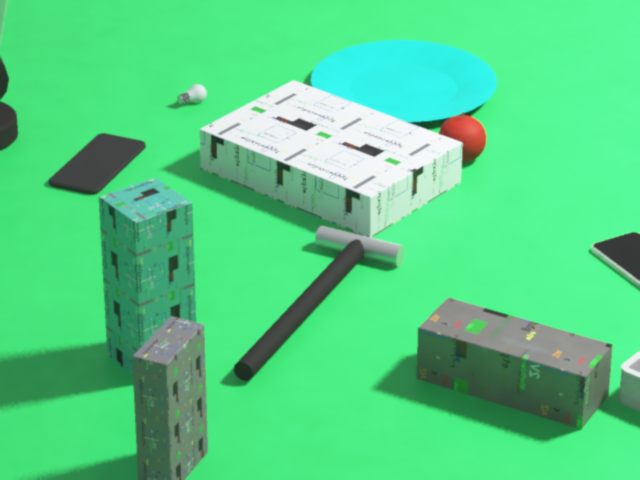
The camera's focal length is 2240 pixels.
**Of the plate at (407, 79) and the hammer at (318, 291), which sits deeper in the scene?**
the plate

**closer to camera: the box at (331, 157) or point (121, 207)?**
point (121, 207)

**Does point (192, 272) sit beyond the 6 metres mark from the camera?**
nope

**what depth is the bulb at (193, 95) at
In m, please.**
3.11 metres

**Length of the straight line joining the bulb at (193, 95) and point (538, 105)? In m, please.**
0.48 metres

